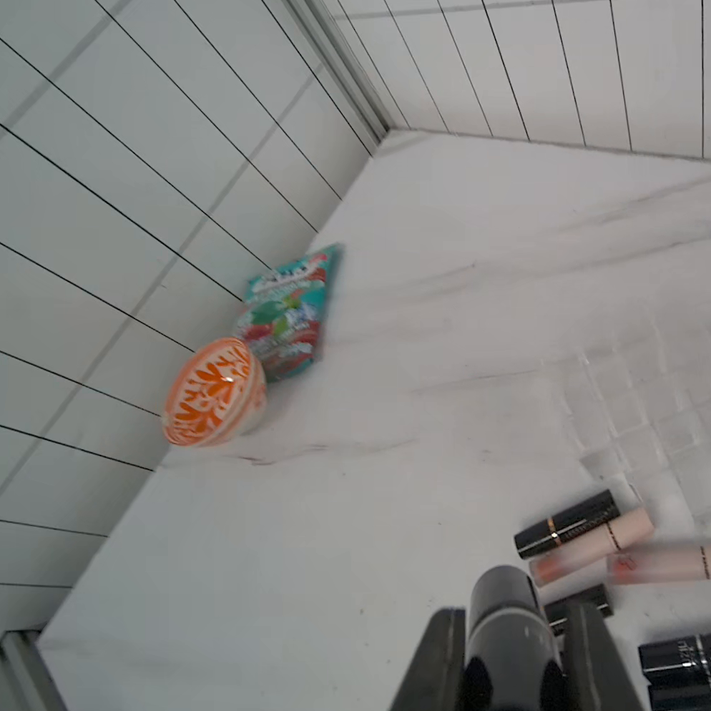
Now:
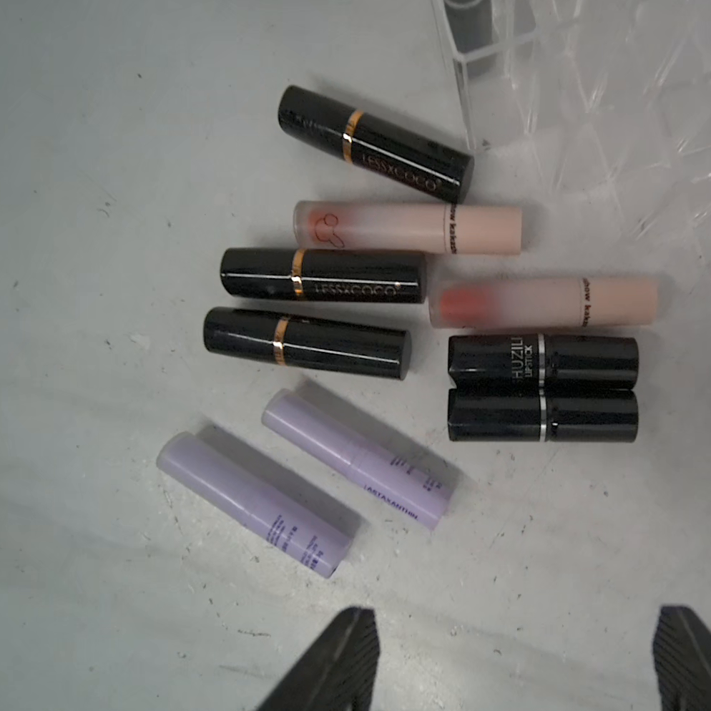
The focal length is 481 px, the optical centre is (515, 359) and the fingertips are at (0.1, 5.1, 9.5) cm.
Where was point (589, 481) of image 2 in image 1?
out of view
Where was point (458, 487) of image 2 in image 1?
out of view
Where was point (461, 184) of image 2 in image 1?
[611, 510]
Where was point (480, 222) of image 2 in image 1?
[626, 525]
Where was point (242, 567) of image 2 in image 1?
out of view
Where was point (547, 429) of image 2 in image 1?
out of view
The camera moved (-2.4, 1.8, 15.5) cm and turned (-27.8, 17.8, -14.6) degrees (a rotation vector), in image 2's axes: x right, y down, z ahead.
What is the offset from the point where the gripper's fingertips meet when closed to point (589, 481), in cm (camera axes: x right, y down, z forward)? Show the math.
Same point in image 1: out of view, so can't triangulate
Depth by eye ~ 20.8 cm
Right of the camera ~ 3.2 cm
Down from the camera ~ 4.9 cm
Offset = (right, down, depth) - fingertips = (3.2, 4.9, 20.8) - (0.1, 5.1, 9.5) = (3.1, -0.2, 11.3) cm
Between the fingers? no
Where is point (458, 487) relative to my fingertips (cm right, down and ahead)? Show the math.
Same point in image 1: out of view, so can't triangulate
Depth by eye ~ 20.8 cm
Right of the camera ~ -2.5 cm
Down from the camera ~ 5.2 cm
Offset = (right, down, depth) - fingertips = (-2.5, 5.2, 20.8) - (0.1, 5.1, 9.5) = (-2.6, 0.1, 11.3) cm
Between the fingers? no
